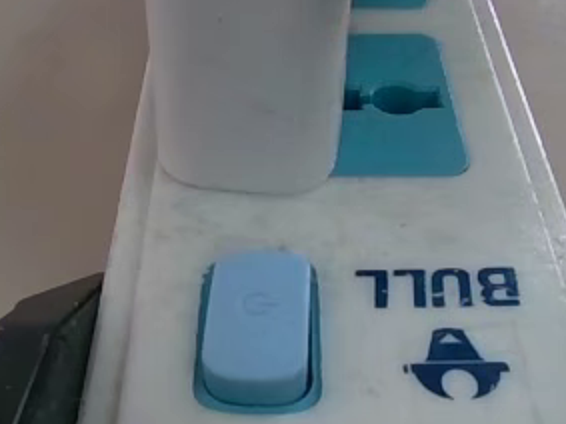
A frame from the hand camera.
### Planning a pinch grasp: is the pale blue switch narrower than the 2.8 centimeters finger gap?
yes

